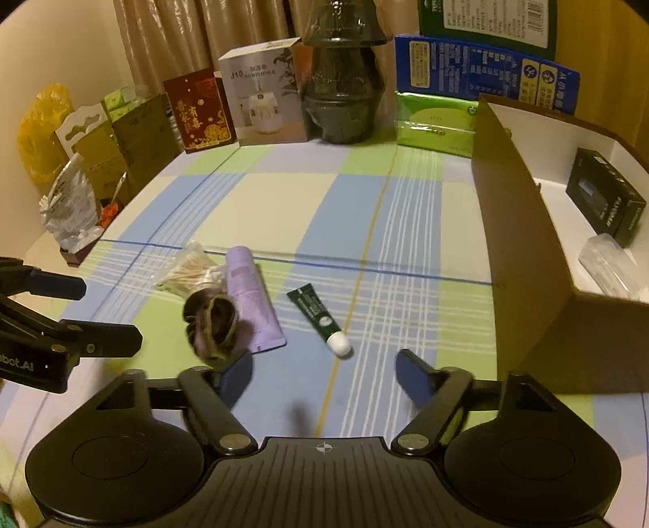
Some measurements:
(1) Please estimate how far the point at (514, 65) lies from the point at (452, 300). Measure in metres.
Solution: I'd say 0.346 metres.
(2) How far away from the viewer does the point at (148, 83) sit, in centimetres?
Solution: About 126.1 centimetres.
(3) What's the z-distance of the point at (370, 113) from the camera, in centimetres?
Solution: 42.6 centimetres, roughly.
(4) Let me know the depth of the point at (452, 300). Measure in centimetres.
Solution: About 25.0 centimetres from the camera.
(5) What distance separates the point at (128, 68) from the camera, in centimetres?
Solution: Its depth is about 117.3 centimetres.
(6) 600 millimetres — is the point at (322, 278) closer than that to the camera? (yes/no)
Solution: yes
